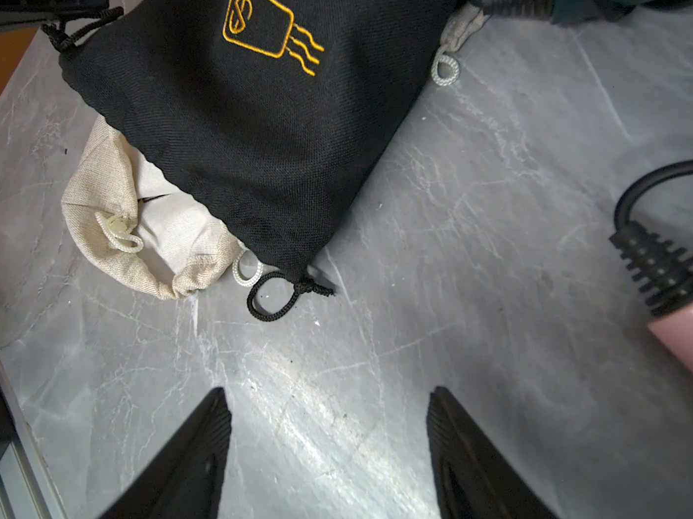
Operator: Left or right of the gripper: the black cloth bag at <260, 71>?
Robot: I'd say left.
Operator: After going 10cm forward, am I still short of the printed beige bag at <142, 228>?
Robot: yes
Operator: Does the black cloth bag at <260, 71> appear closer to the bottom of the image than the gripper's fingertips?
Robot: No.
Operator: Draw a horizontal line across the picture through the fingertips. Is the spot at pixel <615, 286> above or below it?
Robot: In the picture, the spot at pixel <615, 286> is above the fingertips.
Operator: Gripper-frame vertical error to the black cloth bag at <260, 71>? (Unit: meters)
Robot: Go 0.075m up.
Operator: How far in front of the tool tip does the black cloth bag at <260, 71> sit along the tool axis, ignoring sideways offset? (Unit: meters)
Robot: About 0.106m.
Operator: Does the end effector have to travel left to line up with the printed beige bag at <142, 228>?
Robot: yes
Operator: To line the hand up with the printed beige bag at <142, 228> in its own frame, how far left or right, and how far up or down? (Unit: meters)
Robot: The gripper should go 0.145m left and 0.034m down.
